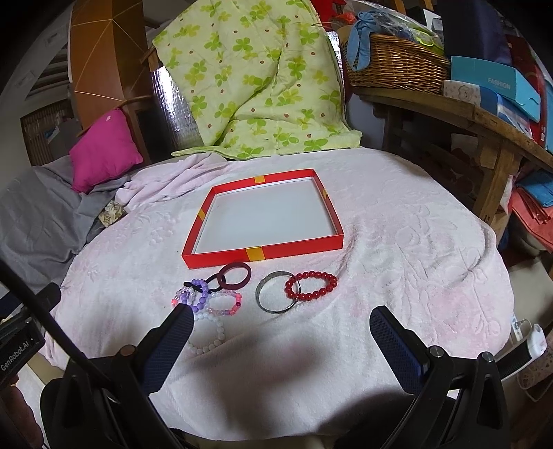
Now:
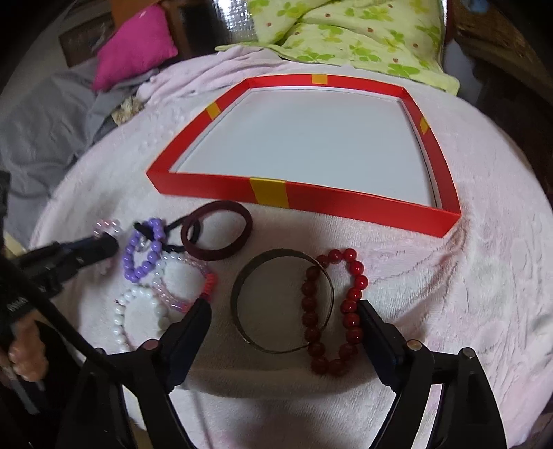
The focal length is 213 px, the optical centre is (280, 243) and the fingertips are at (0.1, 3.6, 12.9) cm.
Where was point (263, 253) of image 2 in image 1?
[260, 279]
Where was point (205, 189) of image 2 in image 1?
[219, 259]
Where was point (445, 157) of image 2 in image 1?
[335, 208]
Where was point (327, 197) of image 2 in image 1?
[283, 248]
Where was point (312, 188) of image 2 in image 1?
[274, 246]
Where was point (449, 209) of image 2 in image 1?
[340, 233]
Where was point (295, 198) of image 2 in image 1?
[267, 253]
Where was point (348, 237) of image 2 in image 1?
[295, 262]
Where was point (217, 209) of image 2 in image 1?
[230, 268]
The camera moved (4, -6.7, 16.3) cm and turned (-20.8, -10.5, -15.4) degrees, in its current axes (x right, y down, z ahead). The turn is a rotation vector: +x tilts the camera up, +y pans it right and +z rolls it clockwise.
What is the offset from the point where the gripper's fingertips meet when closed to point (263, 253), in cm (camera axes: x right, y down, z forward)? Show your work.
In image 1: (260, 279)
Lens distortion: small
Corrected for the turn = (260, 279) rotated by (20.8, 10.5, 15.4) degrees = (301, 200)
Parallax in y = 200 − 253 = -53 px
Pixels from centre = 200 − 243 = -43 px
Depth = (focal length × move down − pixels from centre × move ahead) ÷ parallax = (213 × (-6.7) − (-43) × 16.3) ÷ (-53) = (-1427.1 − (-700.9)) ÷ (-53) = -726.2 ÷ (-53) = 13.7 cm
Right of the camera = (x − centre x) × depth ÷ focal length = (263 − 280) × 13.7 ÷ 213 = -1.1 cm
Down from the camera = (y − centre y) × depth ÷ focal length = (253 − 243) × 13.7 ÷ 213 = 0.6 cm
Offset = (right, down, depth) − fingertips = (-1.1, 0.6, 13.7) − (0.1, 3.6, 12.9) = (-1.2, -3.0, 0.8) cm
Would the fingertips close on that exact spot? no
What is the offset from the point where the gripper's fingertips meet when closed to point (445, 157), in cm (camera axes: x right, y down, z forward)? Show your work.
In image 1: (335, 208)
Lens distortion: too large to triangulate
Estimated depth ≈ 17.9 cm
Right of the camera ≈ 19.5 cm
Down from the camera ≈ -10.2 cm
Offset = (right, down, depth) − fingertips = (19.5, -10.2, 17.9) − (0.1, 3.6, 12.9) = (19.4, -13.8, 5.0) cm
Would the fingertips close on that exact spot? no
